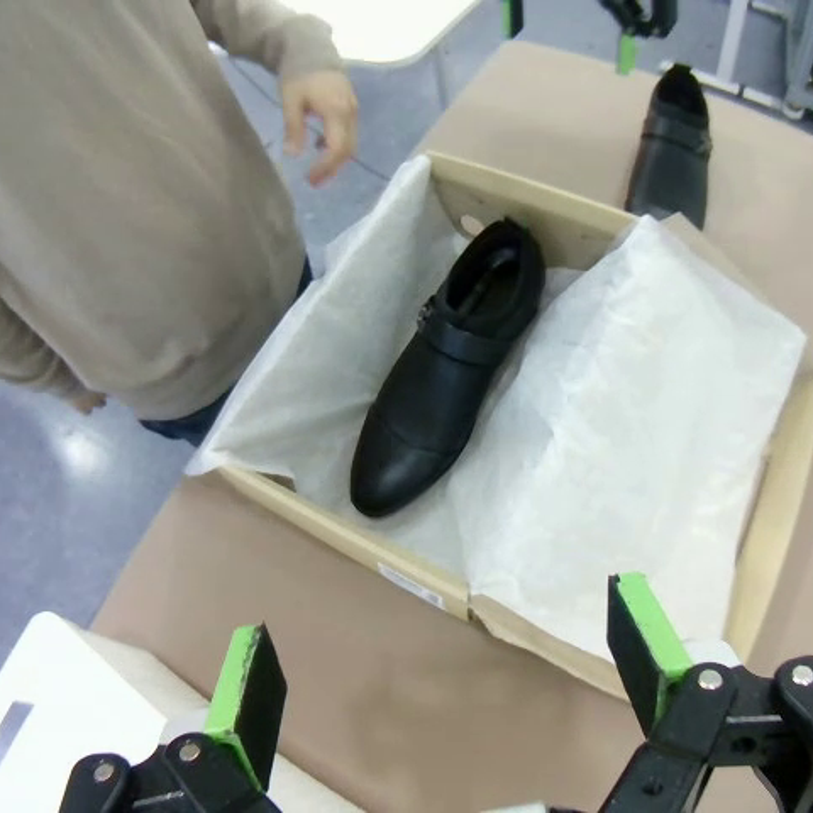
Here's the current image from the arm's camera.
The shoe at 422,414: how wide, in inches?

2.9 inches

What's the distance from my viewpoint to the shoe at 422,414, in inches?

19.1 inches

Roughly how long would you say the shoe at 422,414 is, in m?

0.272 meters

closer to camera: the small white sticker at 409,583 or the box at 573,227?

the small white sticker

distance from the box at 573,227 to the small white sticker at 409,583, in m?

0.329 meters

